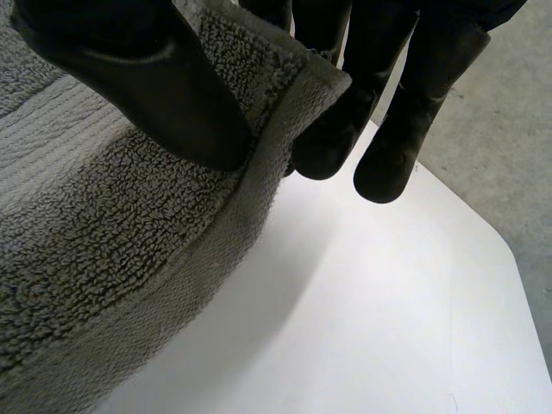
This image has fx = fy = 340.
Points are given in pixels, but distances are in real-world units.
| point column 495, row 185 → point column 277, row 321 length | 49 centimeters |
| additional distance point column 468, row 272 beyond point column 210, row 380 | 22 centimeters |
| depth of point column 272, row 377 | 16 centimeters |
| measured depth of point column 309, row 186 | 29 centimeters |
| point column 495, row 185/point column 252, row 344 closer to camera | Point column 252, row 344 |
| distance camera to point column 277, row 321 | 18 centimeters |
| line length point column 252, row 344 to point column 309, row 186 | 16 centimeters |
